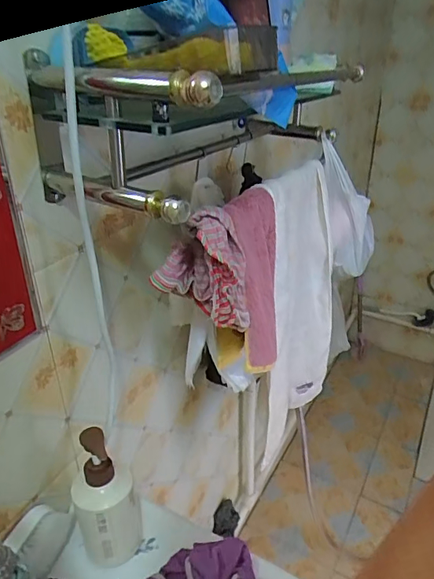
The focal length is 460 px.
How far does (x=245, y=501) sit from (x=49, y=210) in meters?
1.130

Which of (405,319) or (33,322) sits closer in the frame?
(33,322)

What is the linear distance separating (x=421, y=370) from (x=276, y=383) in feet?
5.530

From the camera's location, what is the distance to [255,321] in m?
0.565

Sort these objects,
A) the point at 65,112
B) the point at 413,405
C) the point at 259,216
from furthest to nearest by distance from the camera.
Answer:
the point at 413,405 → the point at 259,216 → the point at 65,112

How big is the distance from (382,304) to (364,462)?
0.850 metres

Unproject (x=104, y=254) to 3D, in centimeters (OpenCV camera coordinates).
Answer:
(-15.0, -4.6, 60.4)

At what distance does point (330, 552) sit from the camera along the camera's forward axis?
4.885 feet

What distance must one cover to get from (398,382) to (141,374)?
1.707 meters

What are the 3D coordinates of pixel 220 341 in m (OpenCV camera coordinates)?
(0.005, 0.073, 0.638)

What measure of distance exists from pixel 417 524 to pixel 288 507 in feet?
4.307

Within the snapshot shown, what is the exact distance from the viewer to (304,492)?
159.2 centimetres

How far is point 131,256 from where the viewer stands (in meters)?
0.653

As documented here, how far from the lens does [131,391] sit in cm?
73.4

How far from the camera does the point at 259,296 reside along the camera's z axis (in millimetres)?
569

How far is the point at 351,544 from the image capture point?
4.838 ft

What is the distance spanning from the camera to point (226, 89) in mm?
403

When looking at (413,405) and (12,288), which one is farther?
(413,405)

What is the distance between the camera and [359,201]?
85.4cm

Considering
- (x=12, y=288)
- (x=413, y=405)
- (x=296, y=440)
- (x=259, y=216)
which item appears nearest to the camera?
(x=12, y=288)

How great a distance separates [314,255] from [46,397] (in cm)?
50.8

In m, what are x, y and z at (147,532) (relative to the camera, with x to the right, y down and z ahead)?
(-0.096, 0.335, 0.629)

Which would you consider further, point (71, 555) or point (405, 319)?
point (405, 319)
